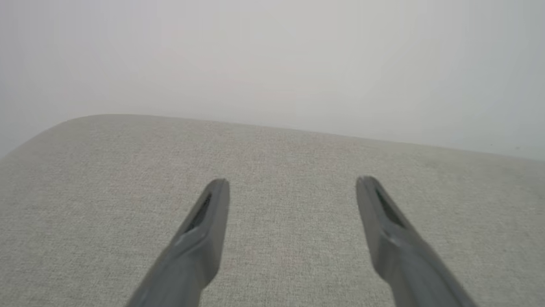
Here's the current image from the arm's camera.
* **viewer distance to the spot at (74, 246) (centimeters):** 28
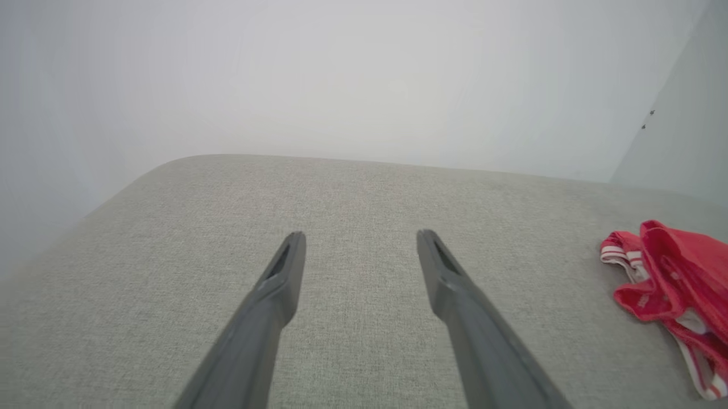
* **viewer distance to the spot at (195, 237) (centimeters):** 30
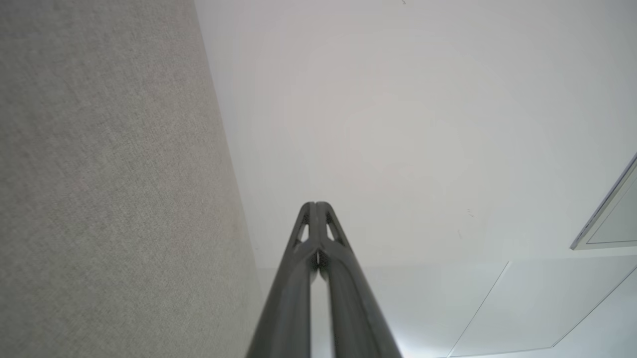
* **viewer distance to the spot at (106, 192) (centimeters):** 17
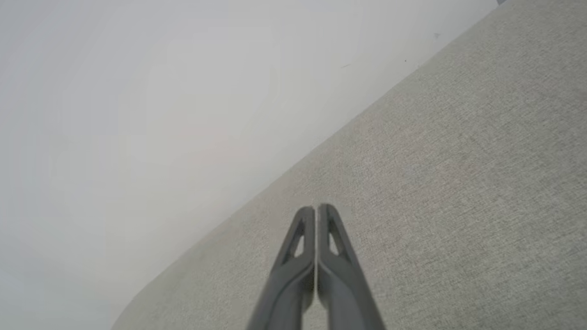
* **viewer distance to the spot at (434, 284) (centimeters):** 19
